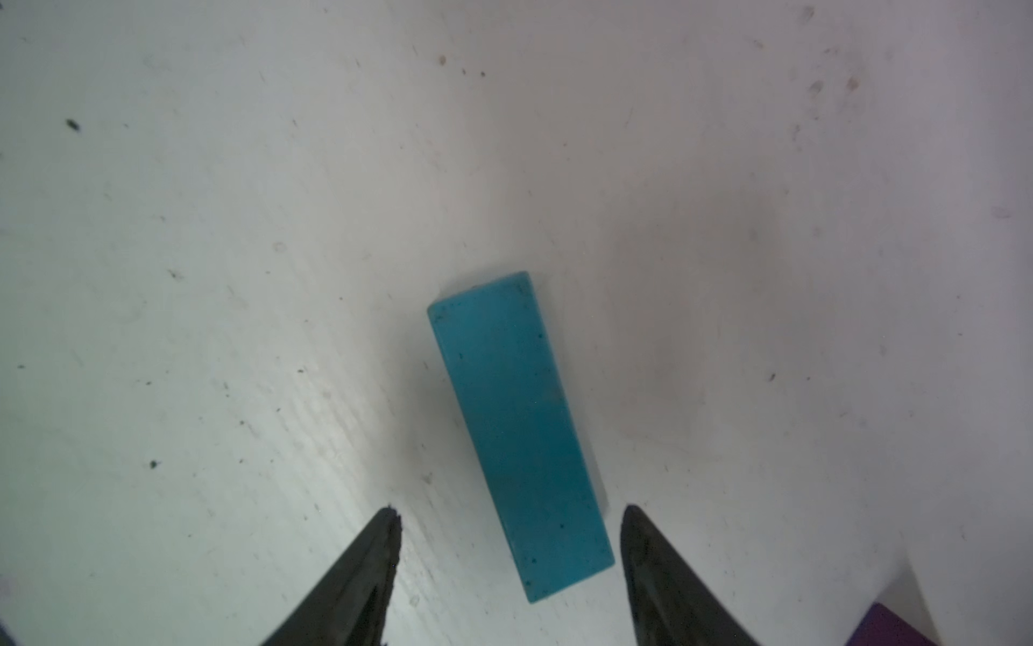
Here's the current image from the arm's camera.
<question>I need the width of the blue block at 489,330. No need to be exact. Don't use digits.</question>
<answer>three centimetres</answer>
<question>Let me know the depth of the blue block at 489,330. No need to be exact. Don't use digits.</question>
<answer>ten centimetres</answer>
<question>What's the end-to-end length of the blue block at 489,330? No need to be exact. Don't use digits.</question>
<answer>nine centimetres</answer>
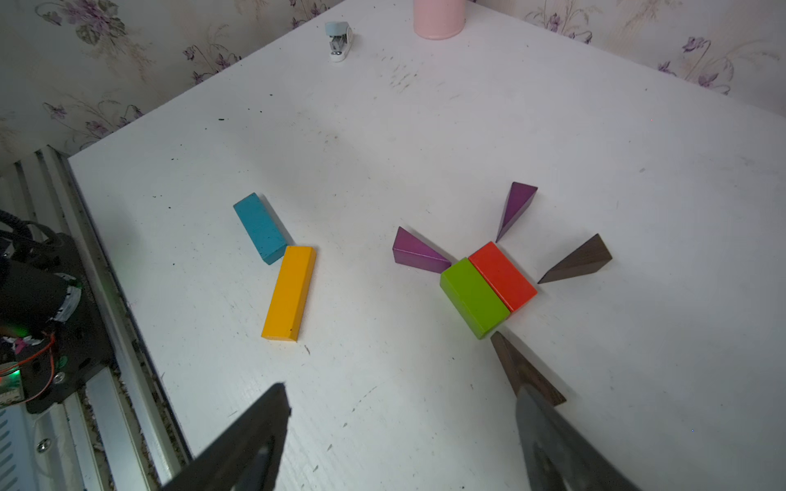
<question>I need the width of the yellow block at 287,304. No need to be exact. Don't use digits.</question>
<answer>three centimetres</answer>
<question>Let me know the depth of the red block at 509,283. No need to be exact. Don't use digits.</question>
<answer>twenty-five centimetres</answer>
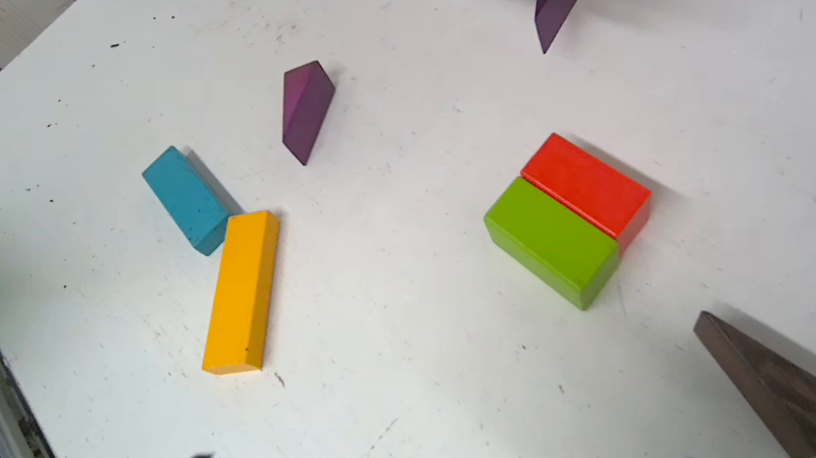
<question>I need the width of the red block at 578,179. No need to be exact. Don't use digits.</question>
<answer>three centimetres</answer>
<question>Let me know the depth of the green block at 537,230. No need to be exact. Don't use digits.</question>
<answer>twenty-six centimetres</answer>
